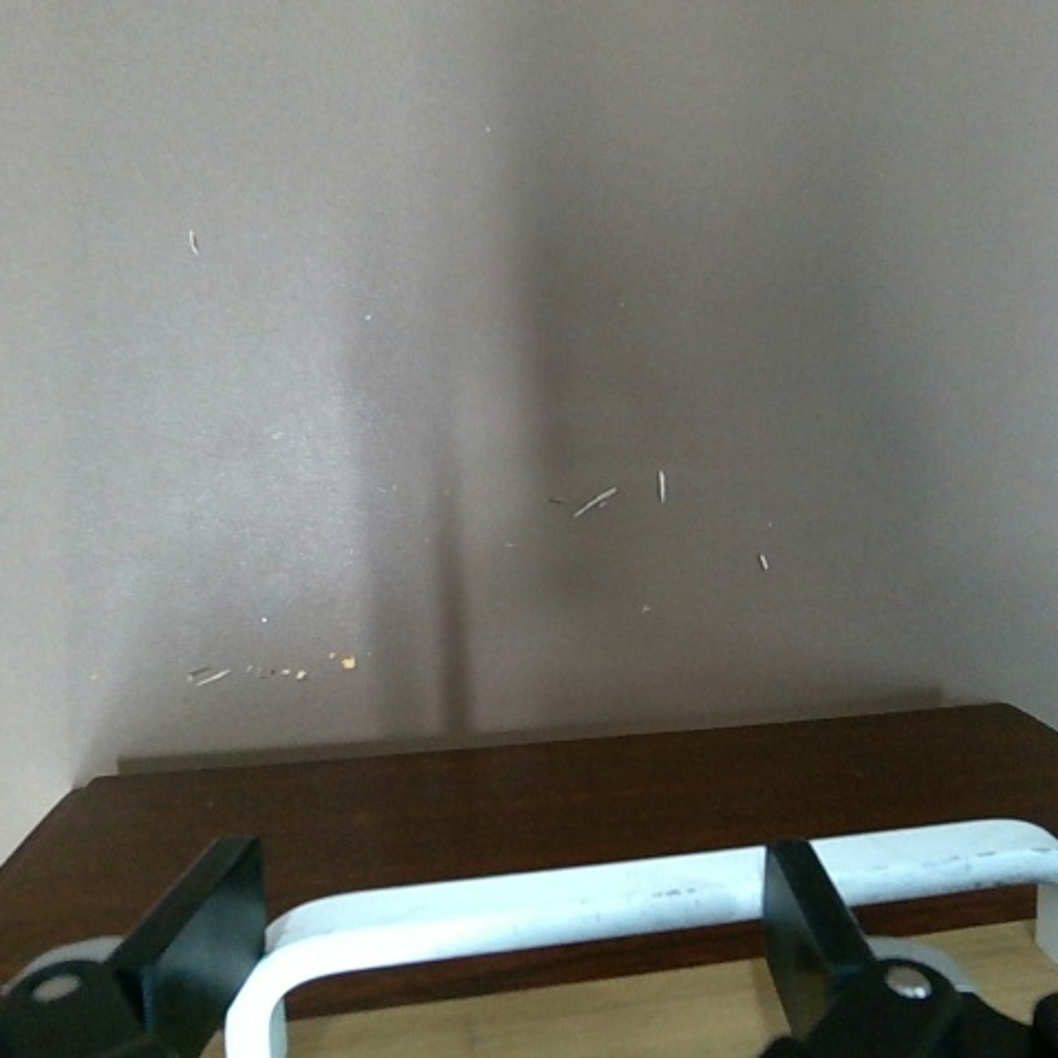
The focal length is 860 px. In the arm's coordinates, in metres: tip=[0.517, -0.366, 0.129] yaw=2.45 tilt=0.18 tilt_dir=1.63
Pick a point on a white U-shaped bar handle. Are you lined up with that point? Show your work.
White U-shaped bar handle: pixel (510, 913)
Spot straight below the gripper: (515, 861)
Gap right in the picture: about -0.002 m
Gap up in the picture: about 0.001 m
Picture right, in the arm's axes = (cos(yaw), sin(yaw)) = (cos(2.45), sin(2.45)) = (-0.770, 0.638)
Picture up, in the arm's axes = (-sin(yaw), cos(yaw)) = (-0.638, -0.770)
Move = gap right * picture right + gap up * picture up = -0.002 * (-0.770, 0.638) + 0.001 * (-0.638, -0.770) = (0.001, -0.002) m
New position = tip + move = (0.517, -0.366) + (0.001, -0.002) = (0.518, -0.368) m
Distance to move = sqrt(0.001^2 + (-0.002)^2) = 0.002 m
Lined up (within 0.02 m)? 0.002 < 0.02, so yes
